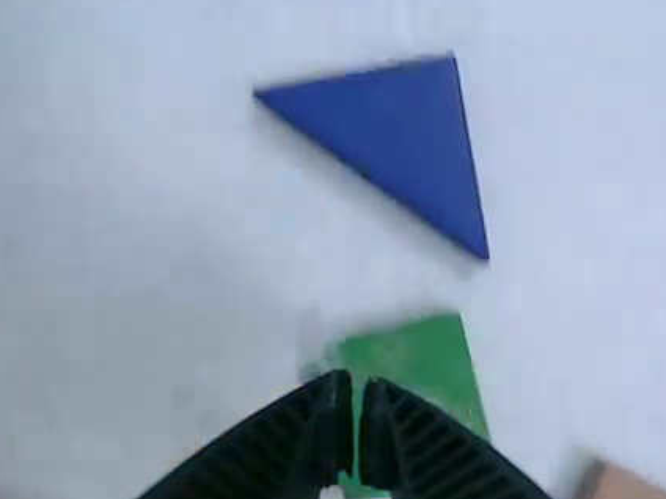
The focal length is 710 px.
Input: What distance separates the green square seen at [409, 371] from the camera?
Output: 18 cm
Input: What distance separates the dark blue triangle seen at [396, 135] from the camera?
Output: 19 cm
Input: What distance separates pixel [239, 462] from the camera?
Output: 10 cm
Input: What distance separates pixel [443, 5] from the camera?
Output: 20 cm
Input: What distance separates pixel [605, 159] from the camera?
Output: 20 cm
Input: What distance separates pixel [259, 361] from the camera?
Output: 19 cm
